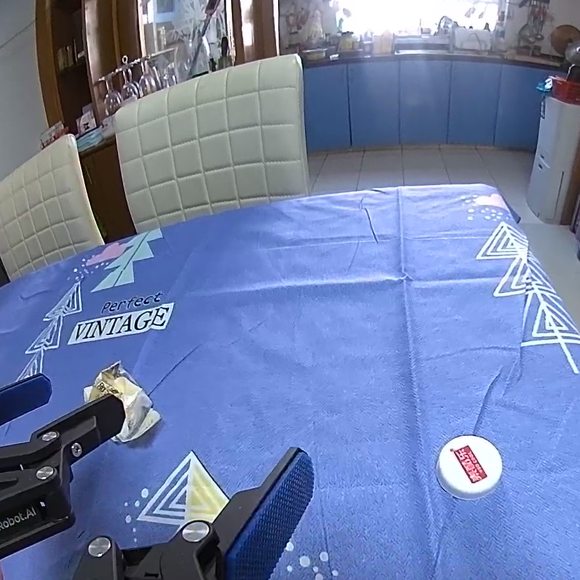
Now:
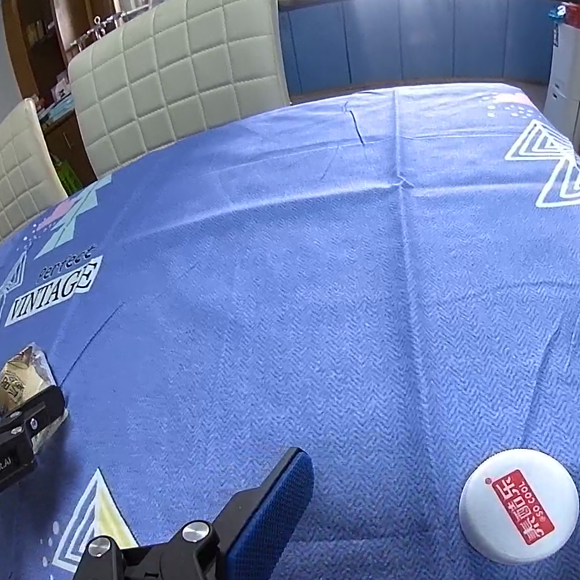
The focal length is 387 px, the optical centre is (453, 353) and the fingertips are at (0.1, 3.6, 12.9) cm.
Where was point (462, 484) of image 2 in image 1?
[437, 455]
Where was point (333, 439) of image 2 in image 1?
[365, 431]
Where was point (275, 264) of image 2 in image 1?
[323, 328]
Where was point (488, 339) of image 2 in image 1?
[456, 380]
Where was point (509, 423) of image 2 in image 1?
[465, 425]
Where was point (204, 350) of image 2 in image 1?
[278, 379]
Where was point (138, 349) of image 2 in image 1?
[222, 375]
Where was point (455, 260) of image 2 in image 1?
[438, 332]
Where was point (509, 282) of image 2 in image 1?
[471, 347]
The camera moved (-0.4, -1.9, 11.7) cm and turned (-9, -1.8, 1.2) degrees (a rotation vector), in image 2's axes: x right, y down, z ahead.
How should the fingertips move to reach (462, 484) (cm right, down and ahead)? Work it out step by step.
Match in image 1: (437, 455)
Lens distortion: small
With the camera's turn undone = (437, 455) rotated by (9, 1.8, -1.2) degrees = (451, 392)
Disparity in y = 392 − 484 = -92 px
Pixels from centre = 392 − 353 = 39 px
Depth = (focal length × move down − pixels from centre × move ahead) / disparity = (387 × (-1.9) − 39 × 11.7) / (-92) = (-735.3 − 456.3) / (-92) = -1191.6 / (-92) = 13.0 cm
Right of the camera ≈ 0.3 cm
Down from the camera ≈ 4.6 cm
Offset = (right, down, depth) − fingertips = (0.3, 4.6, 13.0) − (0.1, 3.6, 12.9) = (0.2, 1.0, 0.1) cm
Between the fingers? yes
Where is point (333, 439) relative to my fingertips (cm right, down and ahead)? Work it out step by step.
Match in image 1: (365, 431)
Lens distortion: small
With the camera's turn undone = (365, 431) rotated by (9, 1.8, -1.2) degrees = (380, 371)
Disparity in y = 371 − 439 = -68 px
Pixels from centre = 371 − 353 = 18 px
Depth = (focal length × move down − pixels from centre × move ahead) / disparity = (387 × (-1.9) − 18 × 11.7) / (-68) = (-735.3 − 210.6) / (-68) = -945.9 / (-68) = 13.9 cm
Right of the camera ≈ -4.5 cm
Down from the camera ≈ 3.3 cm
Offset = (right, down, depth) − fingertips = (-4.5, 3.3, 13.9) − (0.1, 3.6, 12.9) = (-4.6, -0.3, 1.0) cm
Between the fingers? maybe
